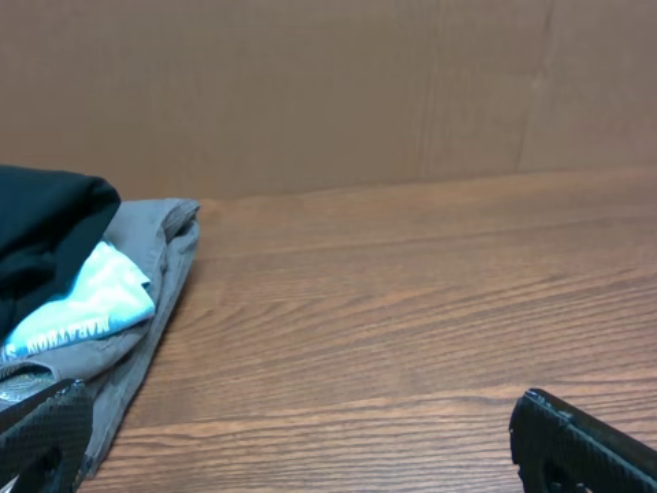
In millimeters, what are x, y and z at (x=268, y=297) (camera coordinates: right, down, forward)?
(-56, 47, 410)

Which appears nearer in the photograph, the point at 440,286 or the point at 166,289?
the point at 166,289

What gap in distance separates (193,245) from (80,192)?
109mm

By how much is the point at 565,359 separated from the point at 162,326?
1.007ft

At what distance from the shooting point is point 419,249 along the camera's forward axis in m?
0.48

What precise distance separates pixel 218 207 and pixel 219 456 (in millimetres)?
370

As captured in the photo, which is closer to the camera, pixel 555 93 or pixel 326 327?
pixel 326 327

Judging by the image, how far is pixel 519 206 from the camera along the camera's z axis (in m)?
0.56

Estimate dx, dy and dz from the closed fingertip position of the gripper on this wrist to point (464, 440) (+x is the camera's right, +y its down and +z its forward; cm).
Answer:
(9.0, 8.6, 18.3)

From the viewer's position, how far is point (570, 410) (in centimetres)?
8.2

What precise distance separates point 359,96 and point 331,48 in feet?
0.22

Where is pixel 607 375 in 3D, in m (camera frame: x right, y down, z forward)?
(0.196, 0.091, 0.321)

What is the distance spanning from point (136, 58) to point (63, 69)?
0.08 meters

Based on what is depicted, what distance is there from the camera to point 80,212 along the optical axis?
32.5 centimetres

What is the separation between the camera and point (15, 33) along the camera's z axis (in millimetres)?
464

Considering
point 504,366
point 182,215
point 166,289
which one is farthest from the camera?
point 182,215

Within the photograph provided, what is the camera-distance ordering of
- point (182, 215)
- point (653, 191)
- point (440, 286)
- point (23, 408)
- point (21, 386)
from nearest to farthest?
point (23, 408)
point (21, 386)
point (182, 215)
point (440, 286)
point (653, 191)

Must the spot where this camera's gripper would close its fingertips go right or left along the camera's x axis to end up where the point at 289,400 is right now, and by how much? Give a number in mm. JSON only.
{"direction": "left", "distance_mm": 22}

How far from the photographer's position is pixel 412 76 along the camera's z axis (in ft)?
1.83

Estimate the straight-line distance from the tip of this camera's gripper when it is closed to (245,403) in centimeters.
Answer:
22.8

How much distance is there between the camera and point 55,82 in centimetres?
49.8

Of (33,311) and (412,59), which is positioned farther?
(412,59)

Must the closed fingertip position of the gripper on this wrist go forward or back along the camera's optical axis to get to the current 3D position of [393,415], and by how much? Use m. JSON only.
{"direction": "forward", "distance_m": 0.200}

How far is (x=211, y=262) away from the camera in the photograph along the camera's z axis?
18.34 inches

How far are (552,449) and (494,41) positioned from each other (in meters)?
0.57

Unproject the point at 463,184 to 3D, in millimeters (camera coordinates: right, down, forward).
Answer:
(186, -86, 627)

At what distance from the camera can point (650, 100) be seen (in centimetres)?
63.0
